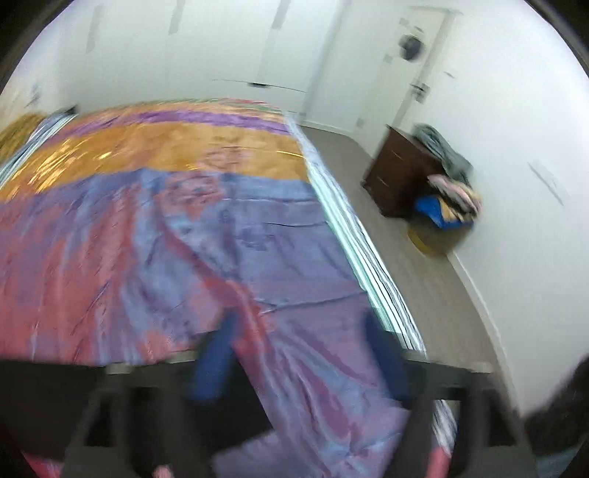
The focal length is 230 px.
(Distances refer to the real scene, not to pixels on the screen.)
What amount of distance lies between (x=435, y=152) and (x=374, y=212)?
60.5cm

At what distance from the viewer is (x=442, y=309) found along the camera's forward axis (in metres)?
1.052

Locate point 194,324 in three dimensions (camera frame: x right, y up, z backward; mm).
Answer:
(-137, -96, -267)

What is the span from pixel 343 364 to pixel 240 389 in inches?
5.64

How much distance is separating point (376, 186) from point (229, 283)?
57.52 inches

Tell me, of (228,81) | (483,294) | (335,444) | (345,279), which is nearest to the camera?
(335,444)

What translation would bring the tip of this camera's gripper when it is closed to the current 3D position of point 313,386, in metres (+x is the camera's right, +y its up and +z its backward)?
(0.019, -0.137, -0.127)

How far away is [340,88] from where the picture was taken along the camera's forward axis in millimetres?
1871

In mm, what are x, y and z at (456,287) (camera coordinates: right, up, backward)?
(1036, -229, -1207)

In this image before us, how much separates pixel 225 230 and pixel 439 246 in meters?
1.372

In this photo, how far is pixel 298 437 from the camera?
0.208m

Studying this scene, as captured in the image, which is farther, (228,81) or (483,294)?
(228,81)

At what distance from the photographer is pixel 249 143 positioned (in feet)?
2.106

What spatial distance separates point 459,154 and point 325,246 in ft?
4.799

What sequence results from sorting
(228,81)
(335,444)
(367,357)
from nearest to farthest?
(335,444), (367,357), (228,81)

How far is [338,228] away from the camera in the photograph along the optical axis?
1.545 ft

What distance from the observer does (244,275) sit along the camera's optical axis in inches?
13.27

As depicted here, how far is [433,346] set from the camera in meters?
0.878

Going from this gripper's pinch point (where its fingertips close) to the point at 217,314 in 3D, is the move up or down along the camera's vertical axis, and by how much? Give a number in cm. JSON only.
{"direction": "down", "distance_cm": 4.8}

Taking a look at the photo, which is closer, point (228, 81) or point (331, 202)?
point (331, 202)

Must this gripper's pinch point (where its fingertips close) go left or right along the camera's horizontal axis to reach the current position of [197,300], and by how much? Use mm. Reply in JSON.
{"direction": "left", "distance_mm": 141}

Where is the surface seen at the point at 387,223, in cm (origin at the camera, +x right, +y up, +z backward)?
(59.5, 19.3, -142.2)

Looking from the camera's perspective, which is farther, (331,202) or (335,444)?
(331,202)

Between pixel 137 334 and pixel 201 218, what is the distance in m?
0.237

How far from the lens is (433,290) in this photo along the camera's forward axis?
3.688ft

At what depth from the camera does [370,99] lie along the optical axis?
205.5cm

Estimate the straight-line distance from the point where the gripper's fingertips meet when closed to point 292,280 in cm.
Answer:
22.5
